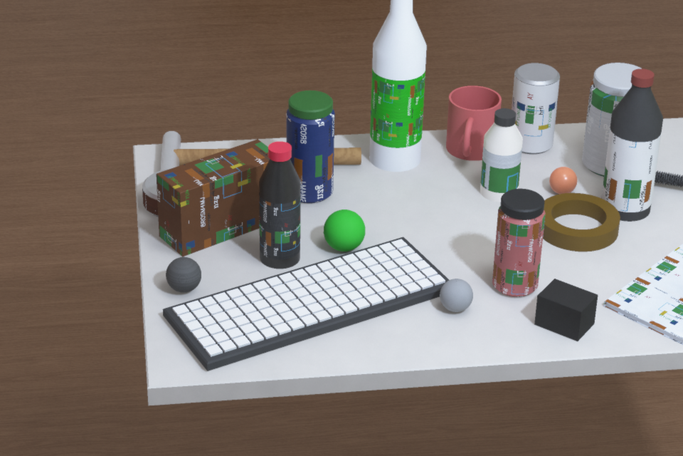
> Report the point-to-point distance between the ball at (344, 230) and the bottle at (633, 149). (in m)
About 0.41 metres apart.
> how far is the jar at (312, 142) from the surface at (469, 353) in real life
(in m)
Somewhere around 0.41 metres.
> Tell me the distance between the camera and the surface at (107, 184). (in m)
It's roughly 3.69 metres from the lens.
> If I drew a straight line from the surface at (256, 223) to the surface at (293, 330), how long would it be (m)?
My estimate is 0.26 metres.
